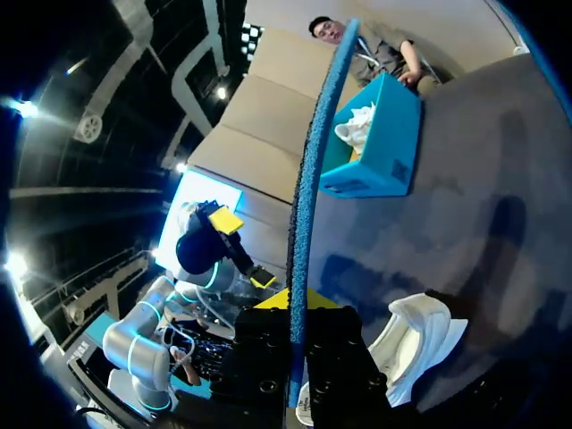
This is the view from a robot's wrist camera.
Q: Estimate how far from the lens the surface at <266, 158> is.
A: approx. 2064 mm
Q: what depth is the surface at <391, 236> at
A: approx. 368 mm
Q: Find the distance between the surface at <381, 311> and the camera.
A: approx. 309 mm
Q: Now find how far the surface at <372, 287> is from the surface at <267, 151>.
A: approx. 2055 mm
